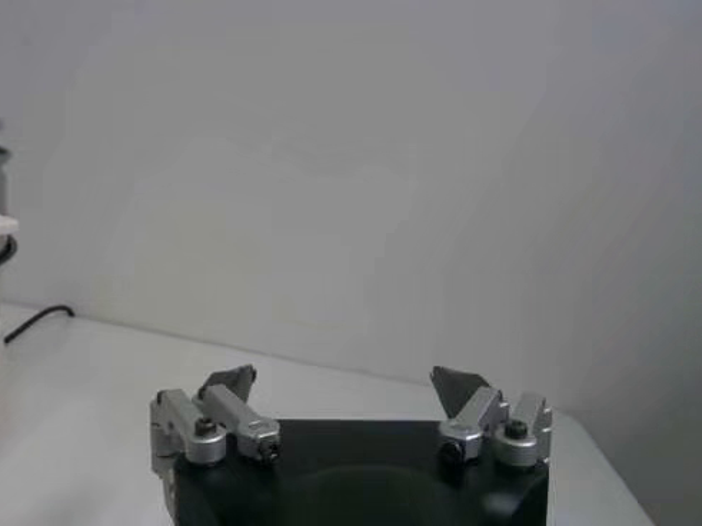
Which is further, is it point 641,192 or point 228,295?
point 228,295

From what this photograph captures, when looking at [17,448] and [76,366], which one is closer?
[17,448]

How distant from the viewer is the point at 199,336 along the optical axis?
1.883 ft

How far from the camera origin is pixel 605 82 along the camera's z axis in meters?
0.47

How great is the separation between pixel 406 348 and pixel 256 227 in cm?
22.4

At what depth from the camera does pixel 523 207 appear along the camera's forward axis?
0.51 meters

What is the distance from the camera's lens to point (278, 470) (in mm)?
136

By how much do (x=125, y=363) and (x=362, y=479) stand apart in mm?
440

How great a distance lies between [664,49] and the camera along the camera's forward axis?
0.46 metres

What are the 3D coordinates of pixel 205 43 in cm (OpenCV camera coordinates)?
(-16.0, -23.9, 50.0)

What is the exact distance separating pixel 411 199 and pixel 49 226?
444 millimetres

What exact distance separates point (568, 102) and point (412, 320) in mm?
278

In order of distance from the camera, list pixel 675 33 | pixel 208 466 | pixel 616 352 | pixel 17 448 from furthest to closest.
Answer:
pixel 616 352 → pixel 675 33 → pixel 17 448 → pixel 208 466

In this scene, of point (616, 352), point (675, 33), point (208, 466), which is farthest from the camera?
point (616, 352)

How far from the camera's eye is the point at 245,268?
1.800ft

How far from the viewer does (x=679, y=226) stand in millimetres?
494

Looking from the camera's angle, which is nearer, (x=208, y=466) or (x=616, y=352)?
(x=208, y=466)

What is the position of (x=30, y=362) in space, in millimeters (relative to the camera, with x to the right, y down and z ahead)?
(-336, 104, 466)

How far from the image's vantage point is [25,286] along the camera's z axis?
0.58 meters

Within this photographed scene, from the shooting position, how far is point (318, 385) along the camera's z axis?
51.7 cm

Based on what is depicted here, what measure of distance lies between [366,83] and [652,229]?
13.03 inches

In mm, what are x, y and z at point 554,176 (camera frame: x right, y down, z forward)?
(208, -89, 496)
